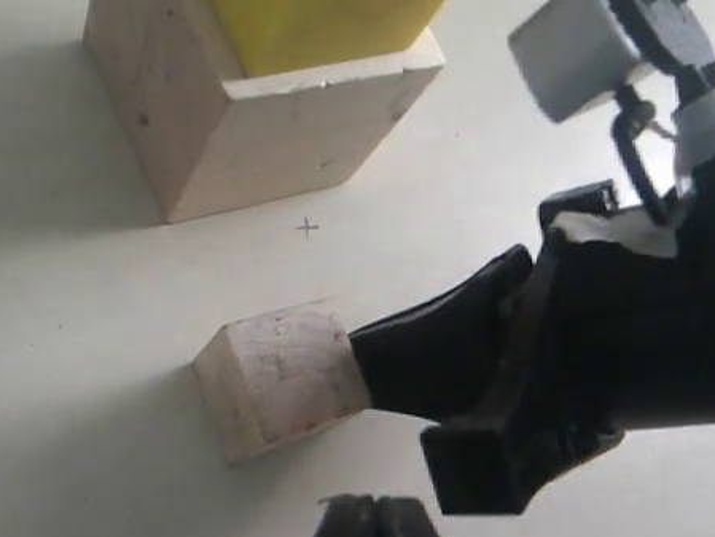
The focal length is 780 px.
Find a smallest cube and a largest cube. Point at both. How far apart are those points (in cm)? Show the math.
Smallest cube: at (279, 375), depth ≈ 23.4 cm
Largest cube: at (226, 139), depth ≈ 23.6 cm
Gap across the image ≈ 7.3 cm
Depth gap = 23.6 − 23.4 = 0.2 cm
Straight-line distance = √(gap across the image² + depth gap²) = √(7.3² + 0.2²) = 7.3 cm
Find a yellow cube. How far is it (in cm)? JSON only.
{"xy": [279, 35], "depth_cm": 20.8}
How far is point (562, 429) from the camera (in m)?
0.20
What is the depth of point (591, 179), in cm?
39.0
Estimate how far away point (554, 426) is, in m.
0.19
